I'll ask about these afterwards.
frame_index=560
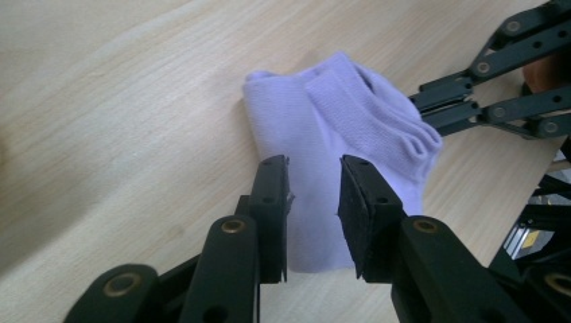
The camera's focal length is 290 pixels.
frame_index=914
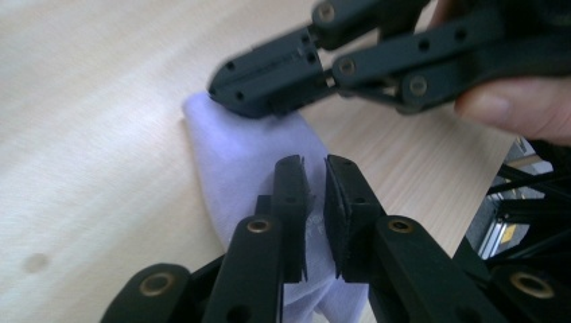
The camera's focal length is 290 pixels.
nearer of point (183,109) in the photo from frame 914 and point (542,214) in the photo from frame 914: point (183,109) in the photo from frame 914
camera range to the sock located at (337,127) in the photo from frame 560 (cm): 14.1
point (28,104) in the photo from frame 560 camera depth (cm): 10.9
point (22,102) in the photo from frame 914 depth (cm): 10.3
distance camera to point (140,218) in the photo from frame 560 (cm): 12.0
